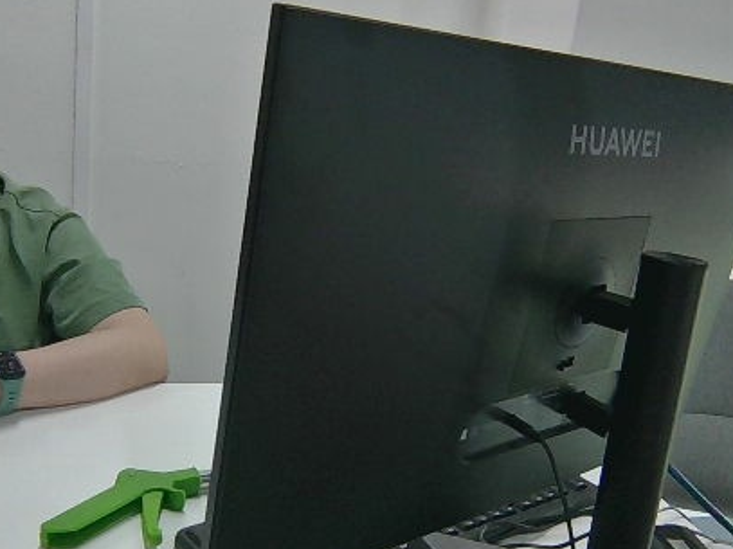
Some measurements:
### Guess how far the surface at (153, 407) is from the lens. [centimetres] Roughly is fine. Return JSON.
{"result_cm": 100}

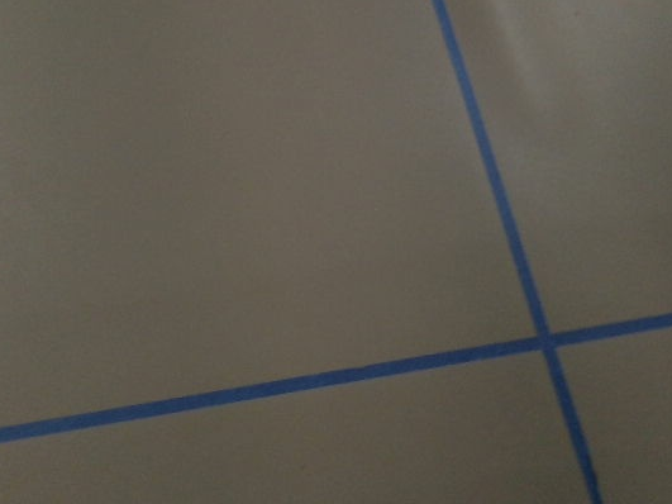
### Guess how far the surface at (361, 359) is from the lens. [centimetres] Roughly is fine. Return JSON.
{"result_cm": 41}

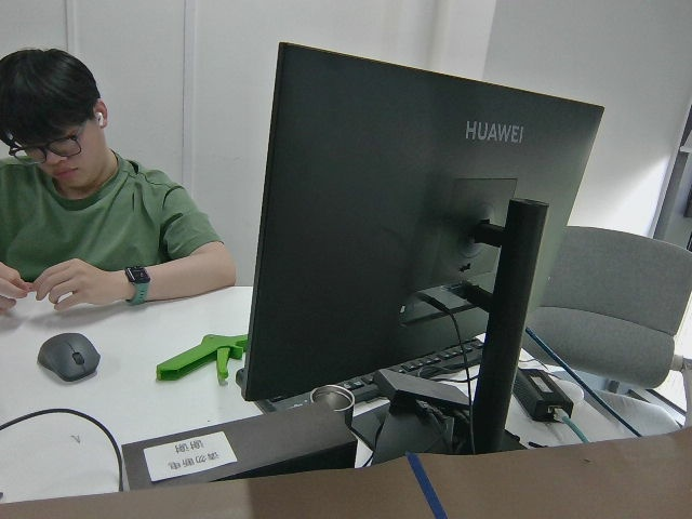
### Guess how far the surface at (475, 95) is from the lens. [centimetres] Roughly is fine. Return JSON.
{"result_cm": 50}

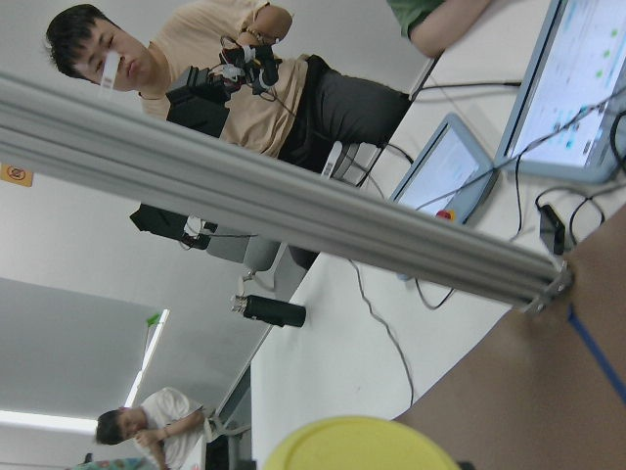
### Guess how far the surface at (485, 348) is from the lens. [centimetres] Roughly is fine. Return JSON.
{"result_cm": 58}

